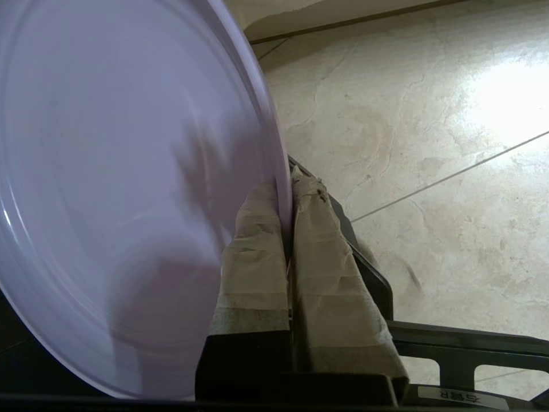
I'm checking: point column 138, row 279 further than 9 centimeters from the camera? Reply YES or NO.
YES
